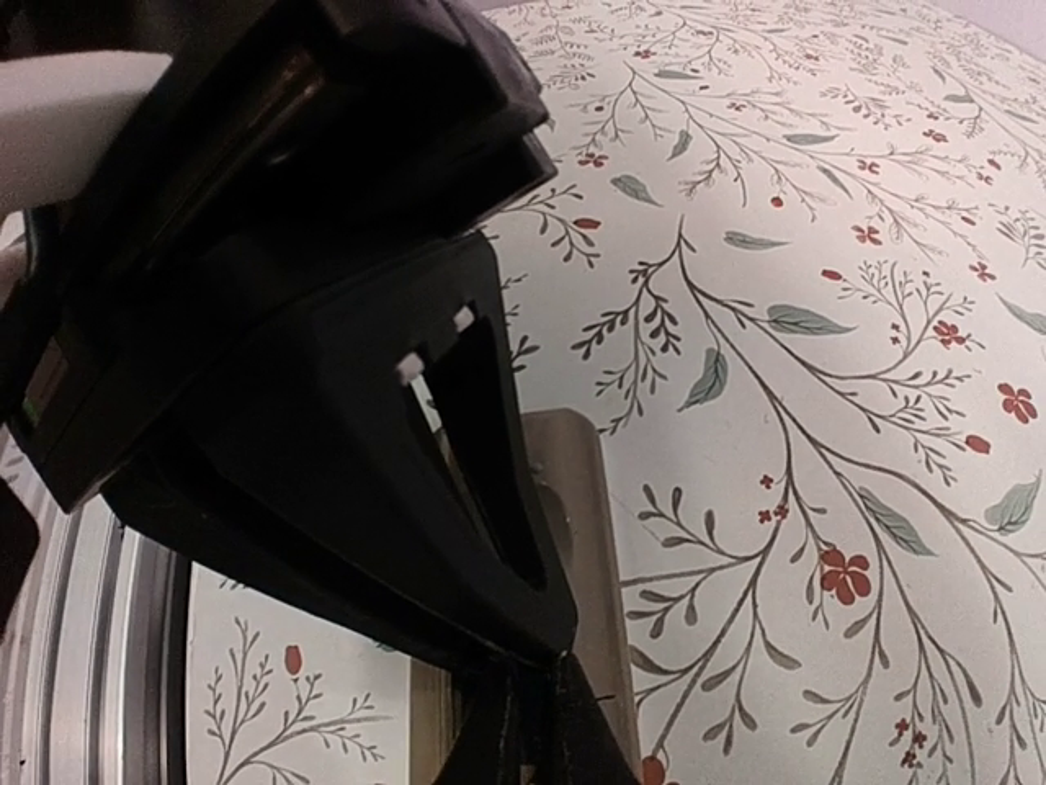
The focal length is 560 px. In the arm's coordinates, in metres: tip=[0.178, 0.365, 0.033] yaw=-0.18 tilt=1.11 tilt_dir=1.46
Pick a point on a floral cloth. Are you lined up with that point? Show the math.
Floral cloth: pixel (775, 270)
Where the gripper would land if it went straight down: (532, 674)
Error right in the picture: about 0.090 m
Error up in the picture: about 0.134 m
Picture right, in the arm's axes = (cos(yaw), sin(yaw)) = (cos(-0.18), sin(-0.18)) = (0.984, -0.179)
Picture up, in the arm's axes = (-sin(yaw), cos(yaw)) = (0.179, 0.984)
Move = error right * picture right + error up * picture up = 0.090 * (0.984, -0.179) + 0.134 * (0.179, 0.984) = (0.113, 0.116) m
Goal = tip + move = (0.178, 0.365) + (0.113, 0.116) = (0.291, 0.481) m
Length of the move = sqrt(0.113^2 + 0.116^2) = 0.162 m
Lined up (within 0.02 m)? 0.162 >= 0.02, so no
